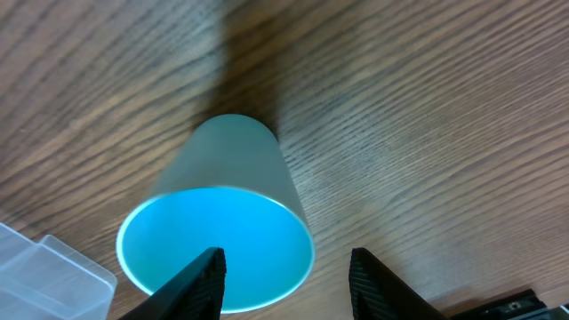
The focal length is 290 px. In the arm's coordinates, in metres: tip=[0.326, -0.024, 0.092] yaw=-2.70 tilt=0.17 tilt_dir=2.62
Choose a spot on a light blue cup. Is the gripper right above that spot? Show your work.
Light blue cup: pixel (222, 204)
Going straight down, the gripper lands at: (269, 146)
Gap right in the image: about -0.030 m
Gap up in the image: about -0.040 m
Image right, in the arm's axes = (cos(yaw), sin(yaw)) = (cos(-2.70), sin(-2.70)) = (-0.904, -0.427)
Image up, in the arm's axes = (-sin(yaw), cos(yaw)) = (0.427, -0.904)
Move = gap right * image right + gap up * image up = -0.030 * (-0.904, -0.427) + (-0.040) * (0.427, -0.904) = (0.010, 0.049) m
Goal = tip + move = (0.326, -0.024) + (0.010, 0.049) = (0.336, 0.025) m
Distance to move = sqrt(0.010^2 + 0.049^2) = 0.050 m
Lined up (within 0.02 m)? 0.050 >= 0.02, so no
